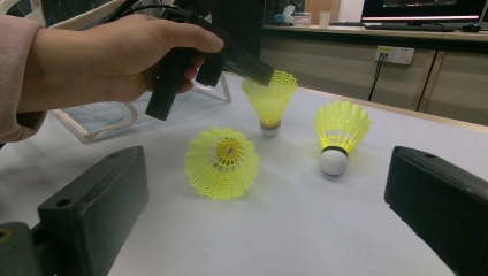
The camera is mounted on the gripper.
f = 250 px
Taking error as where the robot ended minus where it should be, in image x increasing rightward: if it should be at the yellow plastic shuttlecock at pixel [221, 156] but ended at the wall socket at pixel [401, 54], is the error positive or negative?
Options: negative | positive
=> positive
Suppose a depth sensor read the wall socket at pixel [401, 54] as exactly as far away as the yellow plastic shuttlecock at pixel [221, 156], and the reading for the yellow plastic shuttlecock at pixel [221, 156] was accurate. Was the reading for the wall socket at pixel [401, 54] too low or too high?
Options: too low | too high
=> too low
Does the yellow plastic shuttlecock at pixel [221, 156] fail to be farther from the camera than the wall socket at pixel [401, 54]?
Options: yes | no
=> yes
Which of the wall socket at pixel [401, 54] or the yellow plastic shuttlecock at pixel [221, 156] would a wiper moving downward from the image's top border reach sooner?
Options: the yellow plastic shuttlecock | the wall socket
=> the wall socket
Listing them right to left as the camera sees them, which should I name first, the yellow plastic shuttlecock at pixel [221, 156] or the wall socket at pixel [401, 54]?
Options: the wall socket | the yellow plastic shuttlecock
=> the wall socket
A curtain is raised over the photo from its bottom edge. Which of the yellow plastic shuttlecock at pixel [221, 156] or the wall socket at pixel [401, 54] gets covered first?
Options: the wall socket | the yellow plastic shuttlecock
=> the yellow plastic shuttlecock
